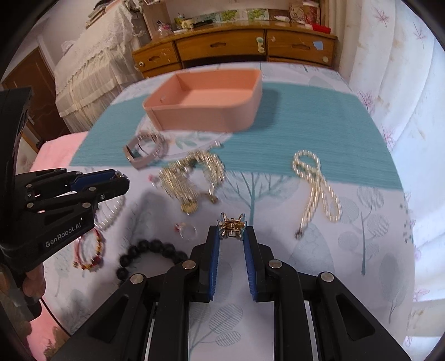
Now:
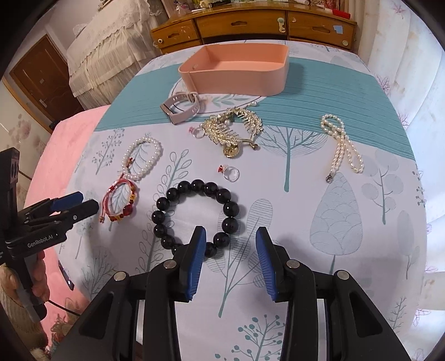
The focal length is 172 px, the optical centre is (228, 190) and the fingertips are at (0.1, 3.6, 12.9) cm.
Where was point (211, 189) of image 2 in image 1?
[168, 251]
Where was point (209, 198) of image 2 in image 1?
[167, 260]
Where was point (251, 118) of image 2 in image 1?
[212, 164]
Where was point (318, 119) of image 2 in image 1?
[290, 158]
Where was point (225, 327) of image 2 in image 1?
out of view
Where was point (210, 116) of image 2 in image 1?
[169, 163]
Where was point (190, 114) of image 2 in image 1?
[151, 158]
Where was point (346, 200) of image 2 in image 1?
[319, 256]
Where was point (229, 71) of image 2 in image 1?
[192, 108]
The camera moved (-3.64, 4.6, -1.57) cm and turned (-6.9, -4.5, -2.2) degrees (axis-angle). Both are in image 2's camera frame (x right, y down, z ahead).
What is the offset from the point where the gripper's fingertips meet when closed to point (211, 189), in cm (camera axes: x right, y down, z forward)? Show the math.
In image 1: (168, 251)
Lens distortion: too large to triangulate
Estimated depth ≈ 20.5 cm
Right of the camera = (x − centre x) × depth ÷ focal length = (211 − 228) × 20.5 ÷ 172 = -2.0 cm
Down from the camera = (y − centre y) × depth ÷ focal length = (189 − 190) × 20.5 ÷ 172 = -0.1 cm
From the fingertips = (right, down, depth) − fingertips = (-2.0, -0.1, 20.5) − (0.1, 3.6, 12.9) = (-2.1, -3.7, 7.6) cm
Would closing now pinch that exact spot? no
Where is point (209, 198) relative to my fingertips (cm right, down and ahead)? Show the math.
In image 1: (167, 260)
Lens distortion: too large to triangulate
Estimated depth ≈ 21.6 cm
Right of the camera = (x − centre x) × depth ÷ focal length = (209 − 228) × 21.6 ÷ 172 = -2.4 cm
Down from the camera = (y − centre y) × depth ÷ focal length = (198 − 190) × 21.6 ÷ 172 = 1.0 cm
From the fingertips = (right, down, depth) − fingertips = (-2.4, 1.0, 21.6) − (0.1, 3.6, 12.9) = (-2.5, -2.6, 8.7) cm
Would closing now pinch that exact spot? no
